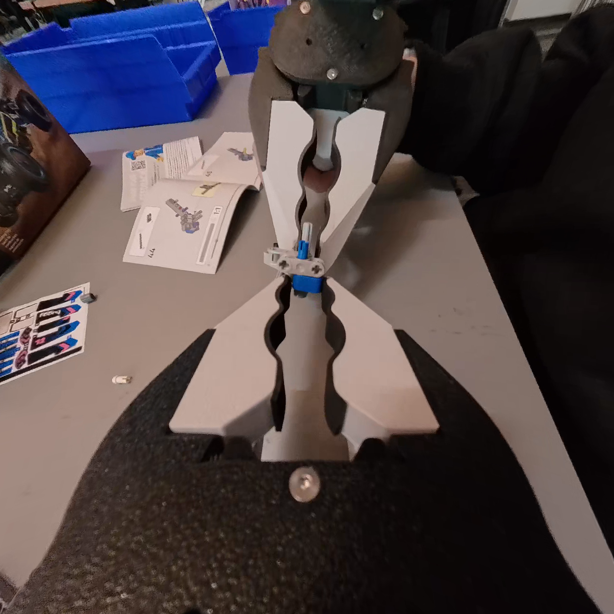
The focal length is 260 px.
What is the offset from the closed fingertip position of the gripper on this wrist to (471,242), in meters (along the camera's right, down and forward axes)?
(0.142, -0.041, 0.071)

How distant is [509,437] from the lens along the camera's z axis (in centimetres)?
14.4

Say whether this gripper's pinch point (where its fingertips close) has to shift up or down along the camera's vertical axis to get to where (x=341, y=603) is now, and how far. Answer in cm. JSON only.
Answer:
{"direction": "down", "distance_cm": 5.7}

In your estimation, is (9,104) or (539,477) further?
(9,104)

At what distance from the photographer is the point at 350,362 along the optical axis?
0.271 ft

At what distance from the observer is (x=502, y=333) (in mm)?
177

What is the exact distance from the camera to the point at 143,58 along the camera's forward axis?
1.143ft

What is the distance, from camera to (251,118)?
0.146 metres

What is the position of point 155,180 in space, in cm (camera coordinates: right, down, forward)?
(-19.4, -16.2, 32.9)

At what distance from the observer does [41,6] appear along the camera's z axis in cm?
202.8

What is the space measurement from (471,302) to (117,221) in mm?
368

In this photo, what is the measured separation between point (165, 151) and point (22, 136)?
14.0cm

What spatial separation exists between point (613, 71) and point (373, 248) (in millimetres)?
181

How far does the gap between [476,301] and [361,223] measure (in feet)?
0.403

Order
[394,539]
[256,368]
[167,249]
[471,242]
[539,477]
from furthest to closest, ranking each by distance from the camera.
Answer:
[167,249] → [471,242] → [539,477] → [256,368] → [394,539]

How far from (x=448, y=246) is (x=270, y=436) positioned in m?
0.207

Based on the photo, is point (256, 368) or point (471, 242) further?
point (471, 242)

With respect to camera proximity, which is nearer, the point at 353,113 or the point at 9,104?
the point at 353,113

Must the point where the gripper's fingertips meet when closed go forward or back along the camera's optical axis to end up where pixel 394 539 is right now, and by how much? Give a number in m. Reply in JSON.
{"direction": "back", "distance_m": 0.110}

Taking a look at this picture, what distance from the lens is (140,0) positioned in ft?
8.251

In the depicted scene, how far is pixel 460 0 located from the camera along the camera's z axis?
702 mm

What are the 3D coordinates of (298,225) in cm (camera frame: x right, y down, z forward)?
(-0.5, -4.5, 14.1)

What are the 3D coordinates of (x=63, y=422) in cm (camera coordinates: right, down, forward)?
(-16.6, 7.8, 17.5)

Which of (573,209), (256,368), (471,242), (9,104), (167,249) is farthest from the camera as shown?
(9,104)

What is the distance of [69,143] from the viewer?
13.33 inches

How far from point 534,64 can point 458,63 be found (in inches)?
2.36

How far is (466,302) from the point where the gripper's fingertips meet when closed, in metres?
0.127
